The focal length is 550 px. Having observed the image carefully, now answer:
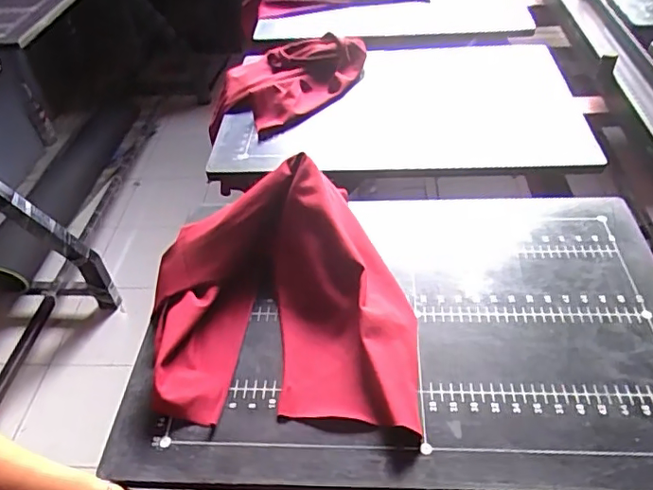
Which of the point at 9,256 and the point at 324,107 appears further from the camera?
the point at 9,256

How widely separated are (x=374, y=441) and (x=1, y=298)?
1.869 meters

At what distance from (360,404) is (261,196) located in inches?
11.02

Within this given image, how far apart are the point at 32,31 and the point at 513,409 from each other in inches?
56.13

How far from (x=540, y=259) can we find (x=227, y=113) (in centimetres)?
61.4

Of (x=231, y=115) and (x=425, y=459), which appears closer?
(x=425, y=459)

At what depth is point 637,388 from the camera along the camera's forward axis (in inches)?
21.24

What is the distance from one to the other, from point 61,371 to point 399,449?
1.592 meters

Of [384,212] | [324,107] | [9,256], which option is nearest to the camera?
[384,212]

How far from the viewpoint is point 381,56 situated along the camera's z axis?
1.249 m

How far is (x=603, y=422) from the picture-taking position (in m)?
0.516

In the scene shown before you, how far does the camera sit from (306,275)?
0.642 metres

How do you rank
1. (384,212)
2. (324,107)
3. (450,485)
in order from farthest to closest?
(324,107), (384,212), (450,485)

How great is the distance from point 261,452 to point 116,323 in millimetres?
1554

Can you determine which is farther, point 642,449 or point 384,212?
point 384,212

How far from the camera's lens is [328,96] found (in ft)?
3.325

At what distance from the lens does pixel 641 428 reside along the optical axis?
511mm

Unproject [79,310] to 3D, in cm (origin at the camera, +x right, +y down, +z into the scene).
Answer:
(-87.3, 23.2, 193.7)

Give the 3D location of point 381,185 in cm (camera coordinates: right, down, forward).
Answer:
(8.7, -9.3, 86.3)

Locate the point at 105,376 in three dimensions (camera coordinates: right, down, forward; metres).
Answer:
(-0.707, 0.419, 1.756)

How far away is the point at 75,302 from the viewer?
1.926 meters

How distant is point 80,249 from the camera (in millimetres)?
1758

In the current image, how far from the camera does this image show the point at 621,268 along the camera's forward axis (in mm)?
655
